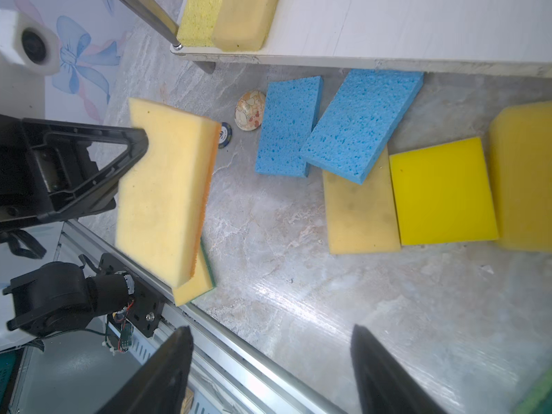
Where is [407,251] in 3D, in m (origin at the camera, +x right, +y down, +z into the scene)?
(0.135, 0.043, 0.241)

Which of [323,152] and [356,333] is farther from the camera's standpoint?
[323,152]

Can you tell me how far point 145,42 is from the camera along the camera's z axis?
1.639ft

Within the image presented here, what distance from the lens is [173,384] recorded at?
0.08 metres

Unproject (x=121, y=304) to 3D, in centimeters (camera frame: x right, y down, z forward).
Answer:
(-26.8, 15.8, 39.5)

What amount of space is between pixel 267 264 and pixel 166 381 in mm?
241

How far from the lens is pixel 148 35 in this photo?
0.50 m

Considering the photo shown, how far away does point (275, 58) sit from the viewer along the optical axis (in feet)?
0.88

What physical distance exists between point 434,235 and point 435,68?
134mm

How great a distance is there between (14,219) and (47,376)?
0.64m

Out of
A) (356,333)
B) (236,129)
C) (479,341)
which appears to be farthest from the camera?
(236,129)

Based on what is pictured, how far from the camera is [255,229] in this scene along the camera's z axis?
0.33m

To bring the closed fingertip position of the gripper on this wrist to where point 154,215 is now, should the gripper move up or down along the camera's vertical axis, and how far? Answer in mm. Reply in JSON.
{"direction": "up", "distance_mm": 45}

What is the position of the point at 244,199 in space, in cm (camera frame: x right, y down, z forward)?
(-4.7, -1.0, 33.8)

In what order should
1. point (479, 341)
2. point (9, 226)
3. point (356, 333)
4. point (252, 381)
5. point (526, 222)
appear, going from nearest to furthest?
point (356, 333), point (9, 226), point (526, 222), point (479, 341), point (252, 381)

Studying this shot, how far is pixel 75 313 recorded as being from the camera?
0.32 m

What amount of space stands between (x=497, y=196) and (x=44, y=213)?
0.35 metres

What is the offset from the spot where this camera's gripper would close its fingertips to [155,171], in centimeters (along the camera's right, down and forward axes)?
(-8.2, -7.4, 6.8)

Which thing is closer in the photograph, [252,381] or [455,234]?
[455,234]

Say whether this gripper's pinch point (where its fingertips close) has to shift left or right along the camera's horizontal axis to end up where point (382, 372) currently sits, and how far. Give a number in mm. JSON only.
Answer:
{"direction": "right", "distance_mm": 34}

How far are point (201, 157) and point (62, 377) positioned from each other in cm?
66.4

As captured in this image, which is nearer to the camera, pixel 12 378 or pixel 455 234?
pixel 455 234

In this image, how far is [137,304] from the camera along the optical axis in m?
0.40

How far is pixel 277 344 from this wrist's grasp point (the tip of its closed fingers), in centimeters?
22.7

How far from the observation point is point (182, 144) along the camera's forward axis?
0.479ft

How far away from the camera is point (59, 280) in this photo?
1.040 ft

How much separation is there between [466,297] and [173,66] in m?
0.55
